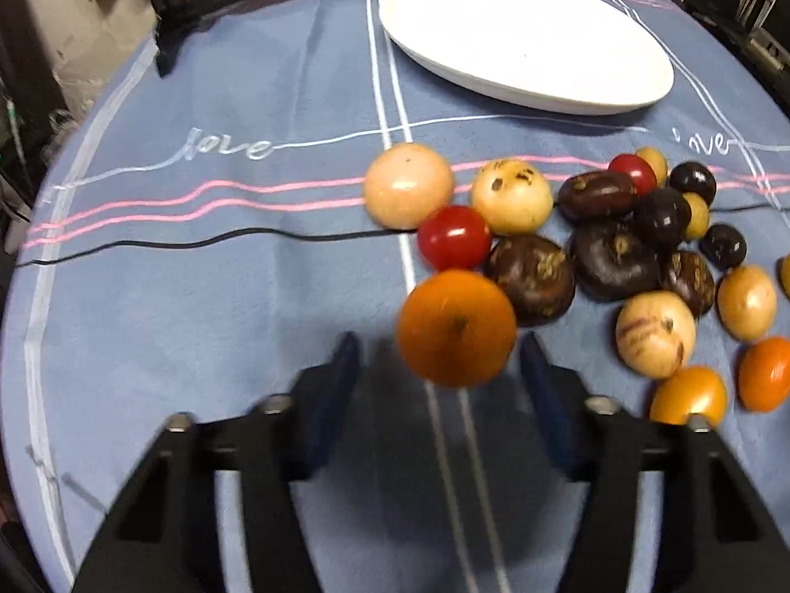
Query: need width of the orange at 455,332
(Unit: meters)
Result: about 0.043 meters
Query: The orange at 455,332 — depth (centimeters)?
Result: about 11.5 centimeters
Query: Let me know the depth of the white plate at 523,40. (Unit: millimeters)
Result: about 258 millimeters
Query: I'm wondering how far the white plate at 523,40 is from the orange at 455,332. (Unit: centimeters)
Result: about 26.5 centimeters
